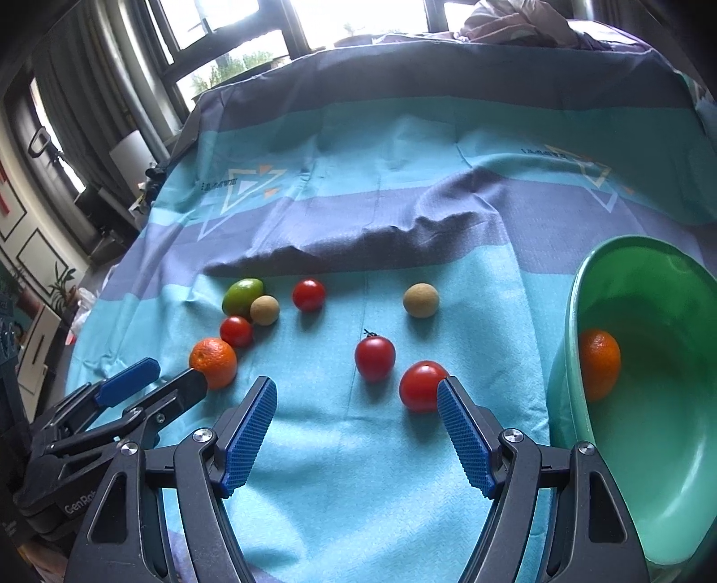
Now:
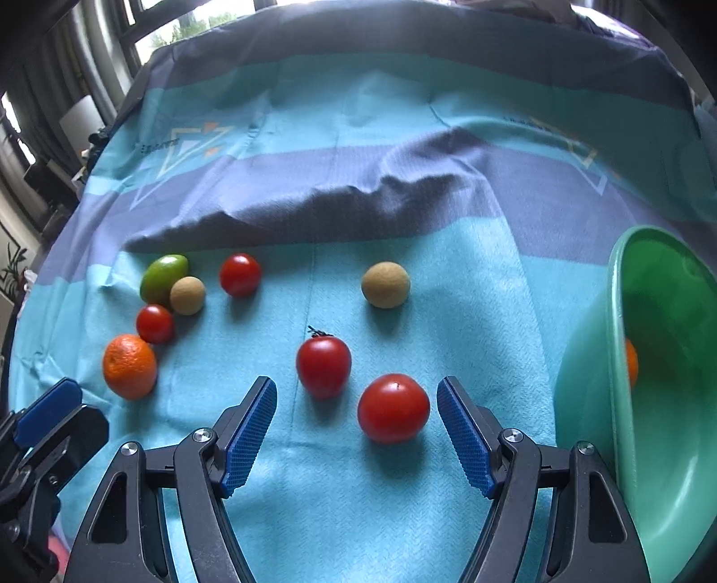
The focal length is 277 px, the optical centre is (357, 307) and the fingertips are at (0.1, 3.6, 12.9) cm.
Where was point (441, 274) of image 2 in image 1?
[462, 290]
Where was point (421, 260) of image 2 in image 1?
[448, 281]
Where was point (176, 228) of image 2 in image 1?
[252, 258]
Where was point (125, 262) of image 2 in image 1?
[204, 283]
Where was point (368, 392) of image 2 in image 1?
[406, 375]
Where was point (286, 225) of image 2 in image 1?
[344, 257]
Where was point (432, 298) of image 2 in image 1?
[456, 309]
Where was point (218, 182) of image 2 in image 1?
[282, 221]
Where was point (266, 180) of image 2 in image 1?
[324, 220]
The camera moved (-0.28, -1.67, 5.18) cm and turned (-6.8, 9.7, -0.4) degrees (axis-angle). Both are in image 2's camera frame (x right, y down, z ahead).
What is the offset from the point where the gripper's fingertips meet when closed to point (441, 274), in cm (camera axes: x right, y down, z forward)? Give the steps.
In image 1: (462, 290)
Lens distortion: too large to triangulate
Depth ≈ 15.0 cm
Right of the camera ≈ 4.7 cm
Down from the camera ≈ -1.9 cm
From the fingertips = (right, down, depth) - fingertips = (4.7, -1.9, 15.0) - (0.1, 3.6, 12.9) = (4.6, -5.5, 2.1) cm
Would closing now pinch that exact spot? no
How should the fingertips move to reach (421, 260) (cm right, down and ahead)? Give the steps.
In image 1: (448, 281)
Lens distortion: too large to triangulate
Depth ≈ 16.2 cm
Right of the camera ≈ 3.9 cm
Down from the camera ≈ -2.8 cm
From the fingertips = (right, down, depth) - fingertips = (3.9, -2.8, 16.2) - (0.1, 3.6, 12.9) = (3.8, -6.4, 3.3) cm
Would closing now pinch that exact spot? no
